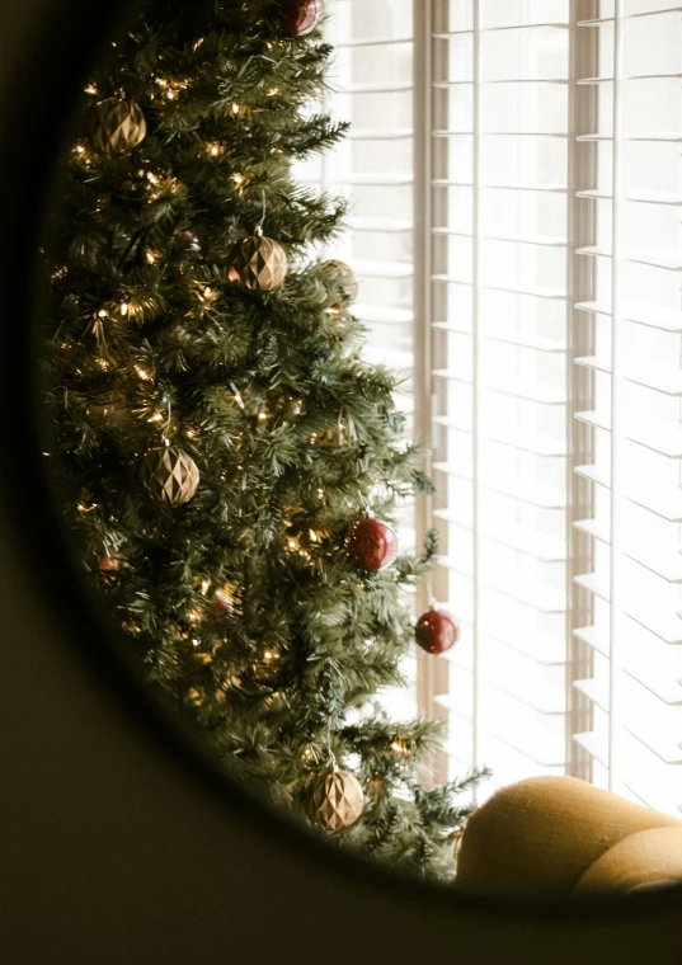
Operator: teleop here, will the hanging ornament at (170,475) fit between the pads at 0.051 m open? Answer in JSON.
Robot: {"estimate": false}
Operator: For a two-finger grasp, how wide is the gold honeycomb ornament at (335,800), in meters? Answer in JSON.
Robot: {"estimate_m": 0.08}
